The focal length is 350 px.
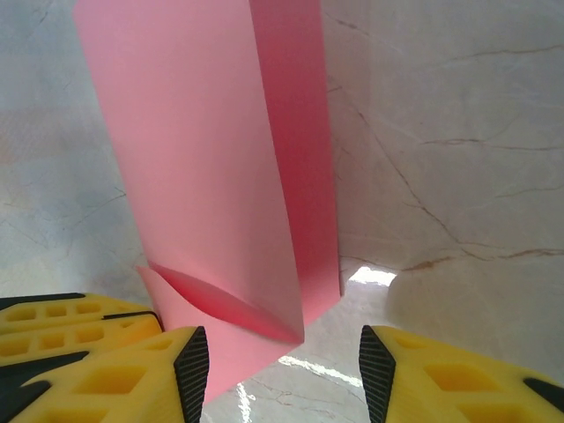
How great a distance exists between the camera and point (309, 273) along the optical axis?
0.10 metres

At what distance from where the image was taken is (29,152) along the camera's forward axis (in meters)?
0.19

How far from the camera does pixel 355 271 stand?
0.10m

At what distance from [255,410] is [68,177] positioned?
0.15 m

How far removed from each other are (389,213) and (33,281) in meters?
0.28

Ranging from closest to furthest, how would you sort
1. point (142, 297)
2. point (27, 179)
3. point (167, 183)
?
1. point (167, 183)
2. point (142, 297)
3. point (27, 179)

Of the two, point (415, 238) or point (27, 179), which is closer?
point (415, 238)

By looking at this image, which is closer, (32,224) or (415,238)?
(415,238)

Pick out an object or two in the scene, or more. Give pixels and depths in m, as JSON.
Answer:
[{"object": "paper", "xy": [204, 159], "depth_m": 0.106}]

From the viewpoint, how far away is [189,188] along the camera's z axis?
0.12 m

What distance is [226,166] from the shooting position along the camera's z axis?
0.333 ft

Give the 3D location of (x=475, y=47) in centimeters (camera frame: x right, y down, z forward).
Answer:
(3.9, -3.3, 6.8)

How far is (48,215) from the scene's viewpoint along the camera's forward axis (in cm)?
20.7

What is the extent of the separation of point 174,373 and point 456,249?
2.70 inches

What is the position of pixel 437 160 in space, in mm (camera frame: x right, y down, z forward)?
(36, -12, 78)

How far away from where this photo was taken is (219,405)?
16.8 centimetres

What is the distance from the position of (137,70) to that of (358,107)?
0.242 feet

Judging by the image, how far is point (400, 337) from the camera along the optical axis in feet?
0.26
